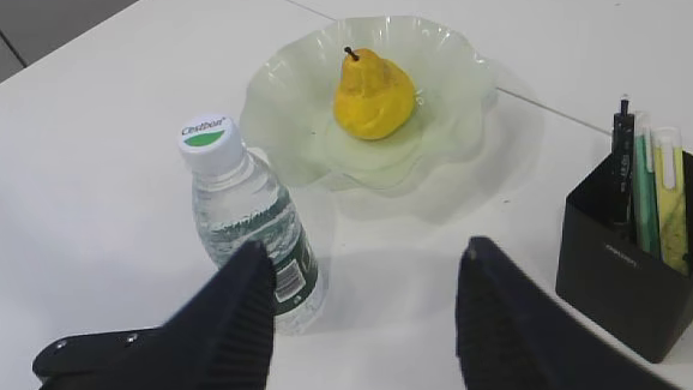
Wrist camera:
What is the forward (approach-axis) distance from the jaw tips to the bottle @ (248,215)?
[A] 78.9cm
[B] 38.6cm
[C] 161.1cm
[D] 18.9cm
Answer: D
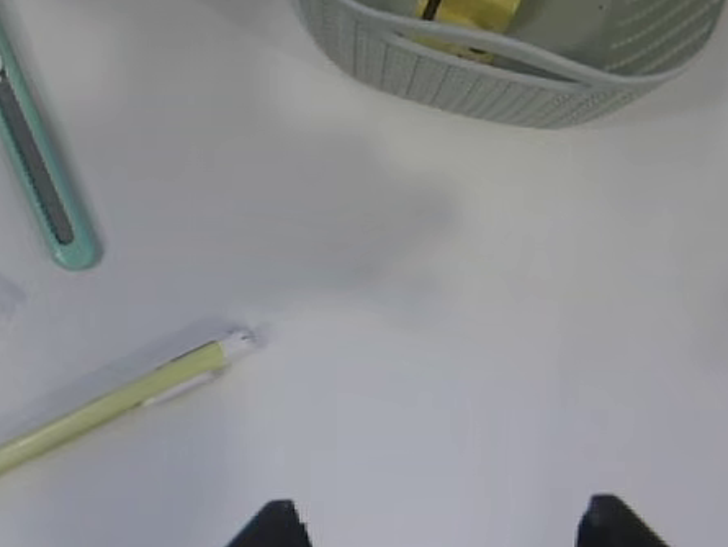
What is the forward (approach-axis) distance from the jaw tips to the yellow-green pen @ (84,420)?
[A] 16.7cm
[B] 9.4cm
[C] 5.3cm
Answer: A
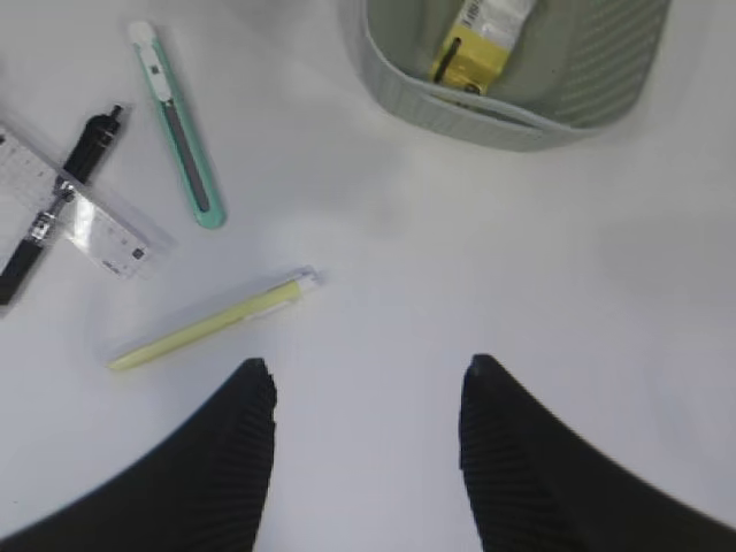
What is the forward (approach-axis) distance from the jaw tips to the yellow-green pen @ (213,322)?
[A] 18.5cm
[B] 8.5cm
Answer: A
